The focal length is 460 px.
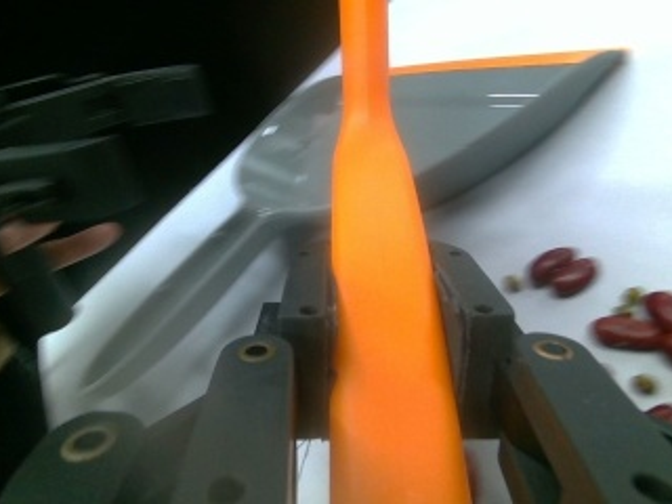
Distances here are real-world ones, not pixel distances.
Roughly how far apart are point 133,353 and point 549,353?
163 millimetres

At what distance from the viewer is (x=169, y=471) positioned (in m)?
0.060

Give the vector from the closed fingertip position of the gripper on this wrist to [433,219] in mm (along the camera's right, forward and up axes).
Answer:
(32, 80, 20)

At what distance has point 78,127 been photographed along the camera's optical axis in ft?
0.659

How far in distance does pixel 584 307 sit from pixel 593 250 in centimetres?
2.1

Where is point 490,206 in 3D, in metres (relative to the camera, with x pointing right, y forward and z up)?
(0.061, 0.179, 0.018)

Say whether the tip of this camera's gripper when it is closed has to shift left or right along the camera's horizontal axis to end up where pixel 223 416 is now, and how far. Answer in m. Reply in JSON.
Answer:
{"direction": "left", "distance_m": 0.023}

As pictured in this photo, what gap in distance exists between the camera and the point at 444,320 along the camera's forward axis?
0.274 ft

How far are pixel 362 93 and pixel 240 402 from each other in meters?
0.088

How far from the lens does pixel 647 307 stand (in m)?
0.121

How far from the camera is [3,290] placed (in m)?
0.206

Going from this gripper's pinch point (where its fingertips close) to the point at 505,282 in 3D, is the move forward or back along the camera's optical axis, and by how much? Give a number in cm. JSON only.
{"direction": "forward", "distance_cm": 4.1}

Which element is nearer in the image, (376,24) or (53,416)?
(376,24)

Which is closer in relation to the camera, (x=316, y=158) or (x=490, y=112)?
(x=490, y=112)

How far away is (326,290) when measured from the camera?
0.084 meters

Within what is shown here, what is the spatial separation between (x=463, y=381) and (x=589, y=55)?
0.192m

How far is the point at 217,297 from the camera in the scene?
0.645ft

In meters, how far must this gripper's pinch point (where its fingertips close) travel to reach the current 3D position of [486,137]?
0.089

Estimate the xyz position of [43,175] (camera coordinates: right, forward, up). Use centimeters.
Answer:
(-8.4, 13.0, 2.2)

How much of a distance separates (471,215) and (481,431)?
0.116m

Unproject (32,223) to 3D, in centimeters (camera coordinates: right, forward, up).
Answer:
(-9.2, 13.8, 0.9)

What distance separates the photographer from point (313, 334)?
7.4 cm

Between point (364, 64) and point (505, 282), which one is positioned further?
point (505, 282)

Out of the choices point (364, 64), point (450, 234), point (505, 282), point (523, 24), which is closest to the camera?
point (364, 64)

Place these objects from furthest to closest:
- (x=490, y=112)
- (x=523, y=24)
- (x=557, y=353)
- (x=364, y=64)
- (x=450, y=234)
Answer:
(x=523, y=24) > (x=490, y=112) > (x=450, y=234) > (x=364, y=64) > (x=557, y=353)

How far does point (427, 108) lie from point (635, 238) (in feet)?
0.461

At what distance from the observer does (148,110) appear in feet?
0.699
